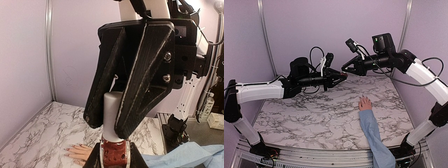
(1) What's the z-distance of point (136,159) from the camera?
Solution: 6.6 cm
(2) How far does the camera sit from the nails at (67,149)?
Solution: 39.7 cm
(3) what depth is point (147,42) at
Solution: 7.1 cm
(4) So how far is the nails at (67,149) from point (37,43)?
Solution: 59.0 cm
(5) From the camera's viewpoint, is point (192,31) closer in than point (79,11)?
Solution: Yep
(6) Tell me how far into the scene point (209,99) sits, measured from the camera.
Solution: 59.7 cm
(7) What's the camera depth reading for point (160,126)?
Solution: 59.3 cm
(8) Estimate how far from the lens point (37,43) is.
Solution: 56.2 cm
